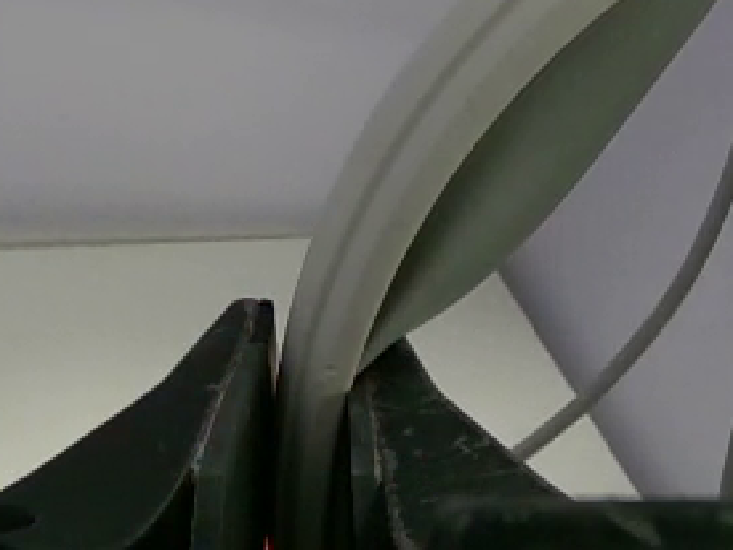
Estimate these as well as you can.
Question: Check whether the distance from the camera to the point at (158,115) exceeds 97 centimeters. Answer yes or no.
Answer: no

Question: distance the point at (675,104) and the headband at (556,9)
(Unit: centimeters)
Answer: approximately 85.9 centimeters

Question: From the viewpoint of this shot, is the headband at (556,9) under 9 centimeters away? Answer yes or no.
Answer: no

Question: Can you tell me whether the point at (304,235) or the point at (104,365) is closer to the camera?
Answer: the point at (104,365)

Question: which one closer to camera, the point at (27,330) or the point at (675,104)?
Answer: the point at (27,330)

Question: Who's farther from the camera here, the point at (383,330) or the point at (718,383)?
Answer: the point at (718,383)

